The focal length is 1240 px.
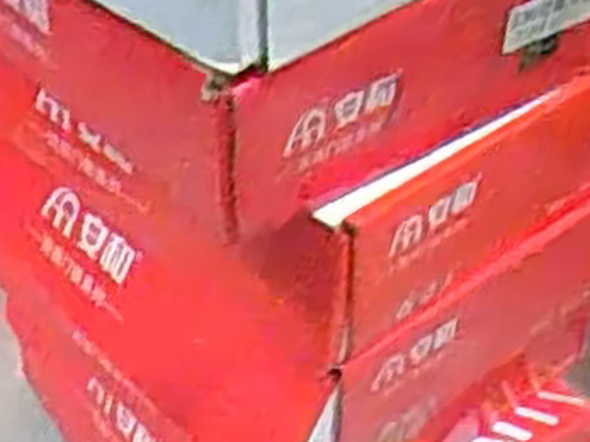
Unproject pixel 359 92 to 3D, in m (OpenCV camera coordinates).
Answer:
(0.018, -0.035, 0.346)

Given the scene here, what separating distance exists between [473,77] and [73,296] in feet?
0.619

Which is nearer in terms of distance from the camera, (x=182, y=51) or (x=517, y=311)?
(x=182, y=51)

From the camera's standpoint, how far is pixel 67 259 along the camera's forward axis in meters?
0.479

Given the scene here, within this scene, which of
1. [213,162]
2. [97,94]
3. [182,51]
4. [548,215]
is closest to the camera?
[182,51]

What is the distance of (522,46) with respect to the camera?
380 mm

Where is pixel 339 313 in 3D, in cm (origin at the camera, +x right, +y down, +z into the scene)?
(1.3, 2.8, 38.0)

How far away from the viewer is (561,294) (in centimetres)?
47.0

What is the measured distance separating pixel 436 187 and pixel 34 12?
0.137m

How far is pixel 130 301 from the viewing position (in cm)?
45.1

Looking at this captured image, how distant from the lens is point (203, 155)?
1.187 ft

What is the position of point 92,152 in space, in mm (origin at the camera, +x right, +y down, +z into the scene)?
(-72, -24, 437)

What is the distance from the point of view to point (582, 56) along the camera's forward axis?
1.323 feet

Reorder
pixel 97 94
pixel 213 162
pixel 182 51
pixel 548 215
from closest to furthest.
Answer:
1. pixel 182 51
2. pixel 213 162
3. pixel 97 94
4. pixel 548 215

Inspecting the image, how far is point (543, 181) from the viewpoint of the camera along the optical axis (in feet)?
1.391

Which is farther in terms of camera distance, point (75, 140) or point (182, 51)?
point (75, 140)

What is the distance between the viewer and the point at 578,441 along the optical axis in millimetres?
526

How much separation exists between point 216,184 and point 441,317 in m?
0.097

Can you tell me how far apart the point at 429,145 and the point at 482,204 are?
1.39 inches

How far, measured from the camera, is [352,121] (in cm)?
35.2

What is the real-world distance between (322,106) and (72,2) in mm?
83

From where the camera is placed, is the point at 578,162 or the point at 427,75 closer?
the point at 427,75

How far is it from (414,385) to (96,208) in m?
0.132
